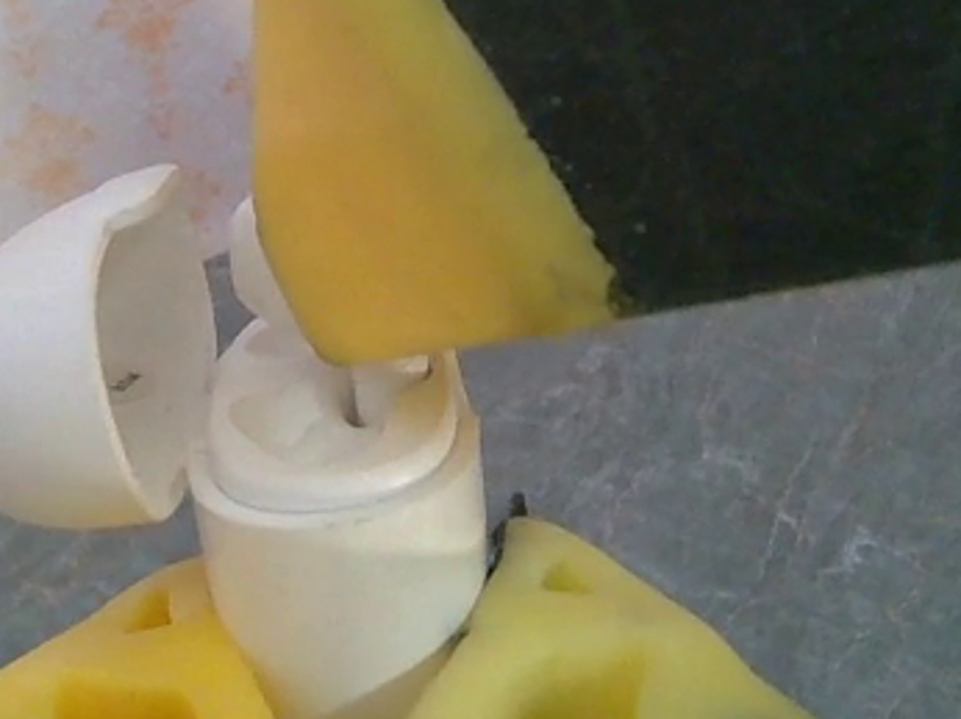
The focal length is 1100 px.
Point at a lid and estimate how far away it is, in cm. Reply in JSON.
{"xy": [76, 342], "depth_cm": 6.8}
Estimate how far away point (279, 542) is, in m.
0.069
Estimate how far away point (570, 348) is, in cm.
57.9
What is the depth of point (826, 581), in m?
0.446
